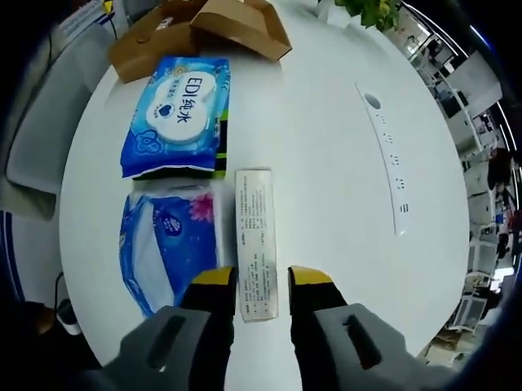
### If a spotlight crossed the photo starting at the left edge, would it light the blue soft tissue pack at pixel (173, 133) before or after lighting the centre? Format: JSON
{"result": "before"}

### Facing the lens head-on, would the blue soft tissue pack be off to your left or right? Format: JSON
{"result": "right"}

